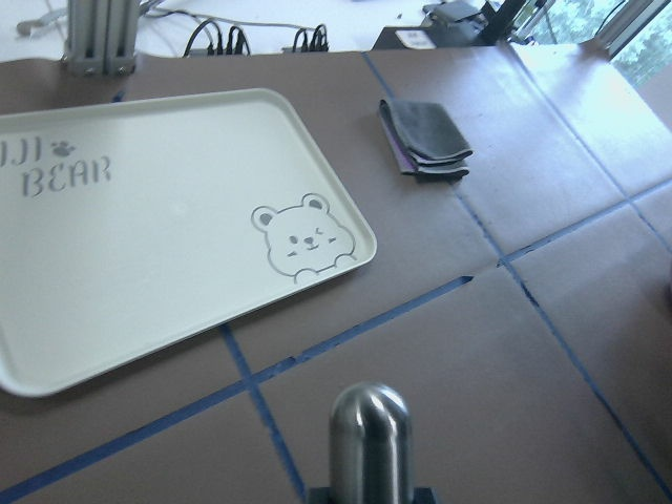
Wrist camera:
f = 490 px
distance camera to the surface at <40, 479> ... 34.1 cm.
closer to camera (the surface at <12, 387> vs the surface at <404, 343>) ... The surface at <12, 387>.
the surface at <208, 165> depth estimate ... 55.9 cm.
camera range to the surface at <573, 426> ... 54.4 cm.
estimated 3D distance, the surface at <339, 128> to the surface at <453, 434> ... 41.3 cm.
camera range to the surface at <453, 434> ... 48.6 cm.
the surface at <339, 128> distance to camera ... 67.2 cm.
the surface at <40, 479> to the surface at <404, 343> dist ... 33.9 cm.
